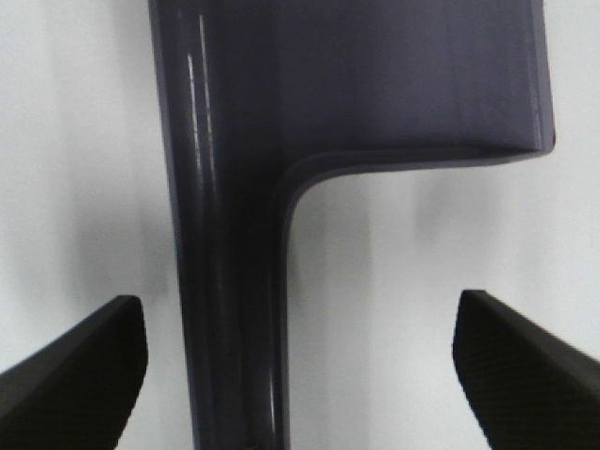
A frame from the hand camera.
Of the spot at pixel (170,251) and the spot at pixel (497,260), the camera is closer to the spot at pixel (170,251).
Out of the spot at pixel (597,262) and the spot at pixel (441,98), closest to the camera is the spot at pixel (441,98).
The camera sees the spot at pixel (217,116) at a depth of 14.6 cm.
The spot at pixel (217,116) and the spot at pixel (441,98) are 7.7 cm apart.
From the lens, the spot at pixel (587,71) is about 17.1 cm away.
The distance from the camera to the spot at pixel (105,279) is 16.2 cm.
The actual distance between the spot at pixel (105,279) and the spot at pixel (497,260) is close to 14.8 cm.
